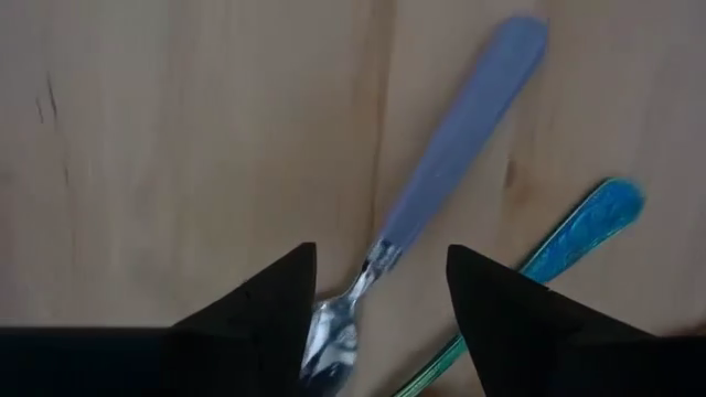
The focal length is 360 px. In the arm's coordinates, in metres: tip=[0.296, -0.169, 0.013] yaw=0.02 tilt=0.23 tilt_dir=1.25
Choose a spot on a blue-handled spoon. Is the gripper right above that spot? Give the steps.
Blue-handled spoon: pixel (431, 185)
Going straight down, the gripper lands at: (378, 245)
Gap right in the picture ≈ 0.018 m
Gap up in the picture ≈ 0.022 m
Picture right, in the arm's axes = (cos(yaw), sin(yaw)) = (cos(0.02), sin(0.02)) = (1.000, 0.020)
Picture up, in the arm's axes = (-sin(yaw), cos(yaw)) = (-0.020, 1.000)
Move = gap right × picture right + gap up × picture up = 0.018 × (1.000, 0.020) + 0.022 × (-0.020, 1.000) = (0.018, 0.022) m
Target = tip + move = (0.296, -0.169) + (0.018, 0.022) = (0.314, -0.147) m
Length of the move = √(0.018² + 0.022²) = 0.028 m
Lined up (within 0.02 m)? 0.028 ≥ 0.02, so no
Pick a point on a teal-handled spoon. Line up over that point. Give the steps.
Teal-handled spoon: pixel (574, 225)
Going straight down, the gripper lands at: (378, 245)
Gap right in the picture ≈ 0.074 m
Gap up in the picture ≈ 0.006 m
Picture right, in the arm's axes = (cos(yaw), sin(yaw)) = (cos(0.02), sin(0.02)) = (1.000, 0.020)
Picture up, in the arm's axes = (-sin(yaw), cos(yaw)) = (-0.020, 1.000)
Move = gap right × picture right + gap up × picture up = 0.074 × (1.000, 0.020) + 0.006 × (-0.020, 1.000) = (0.074, 0.007) m
Target = tip + move = (0.296, -0.169) + (0.074, 0.007) = (0.370, -0.162) m
Length of the move = √(0.074² + 0.007²) = 0.074 m
Lined up already (within 0.02 m)? 0.074 ≥ 0.02, so no
